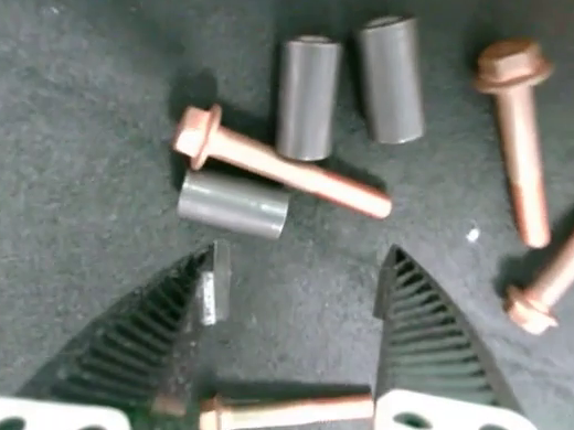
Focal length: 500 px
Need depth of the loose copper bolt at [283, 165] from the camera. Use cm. 15.0 centimetres
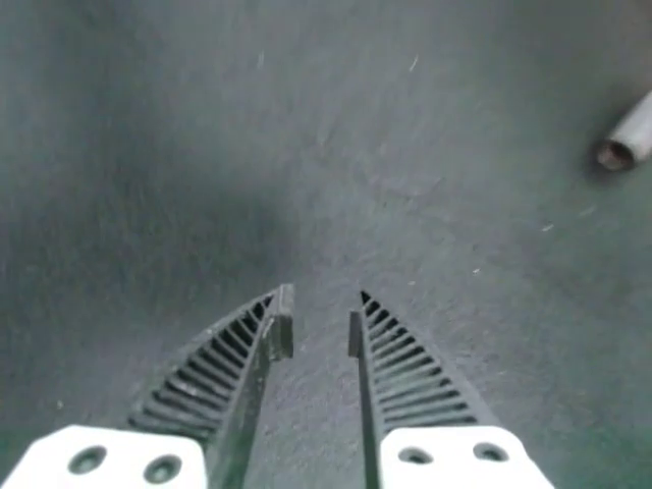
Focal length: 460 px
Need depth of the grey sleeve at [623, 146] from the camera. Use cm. 17.6 centimetres
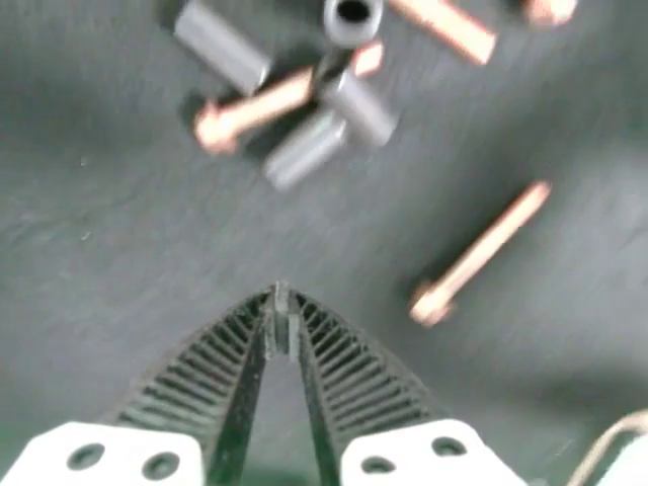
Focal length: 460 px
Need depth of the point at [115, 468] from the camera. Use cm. 6.9 centimetres
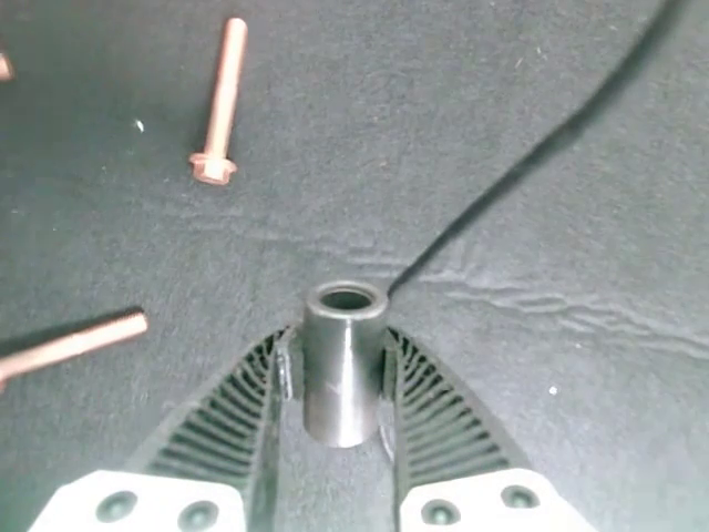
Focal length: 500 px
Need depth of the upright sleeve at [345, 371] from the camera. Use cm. 11.6 centimetres
